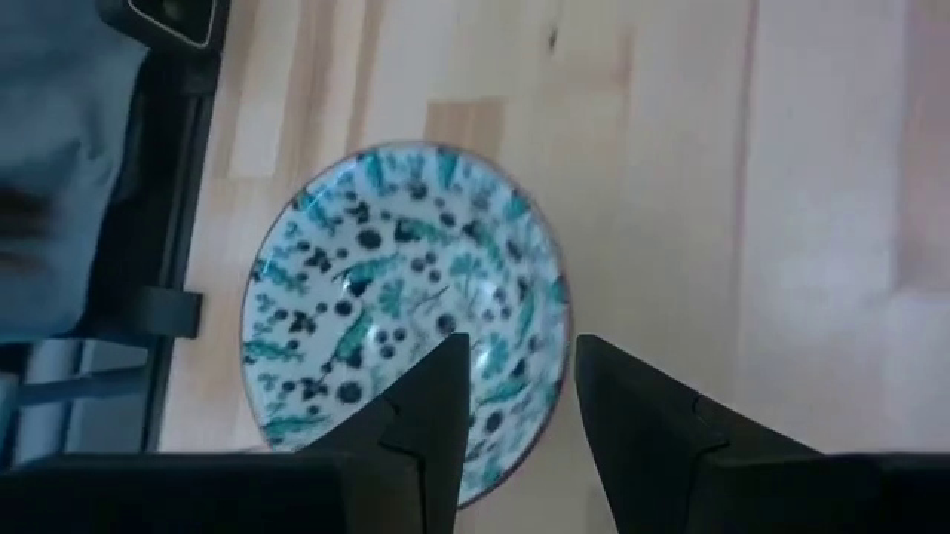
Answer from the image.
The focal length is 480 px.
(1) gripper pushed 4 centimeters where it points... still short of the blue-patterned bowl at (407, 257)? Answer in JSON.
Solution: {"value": true}
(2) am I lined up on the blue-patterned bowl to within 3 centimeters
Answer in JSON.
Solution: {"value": false}
